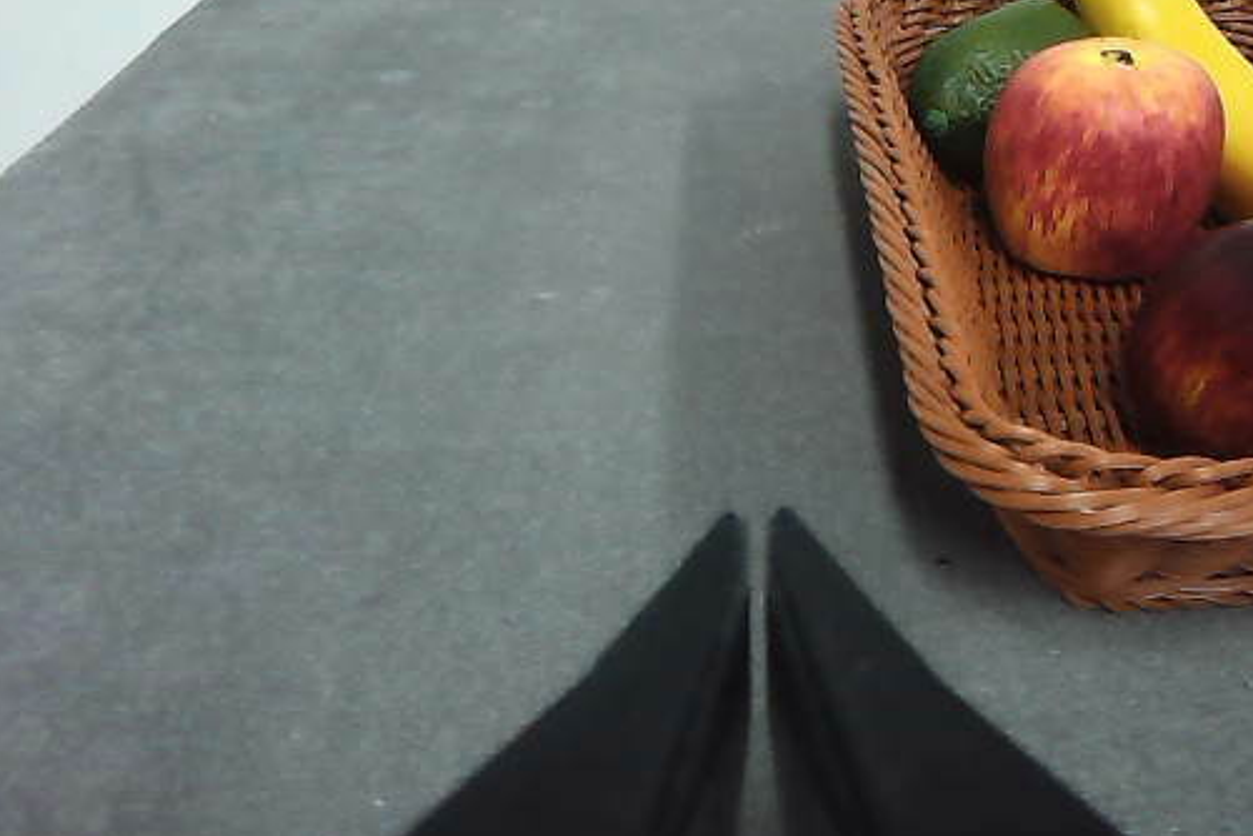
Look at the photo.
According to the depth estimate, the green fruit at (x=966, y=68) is 38.5 cm from the camera.
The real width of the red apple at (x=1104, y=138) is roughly 6.7 cm.
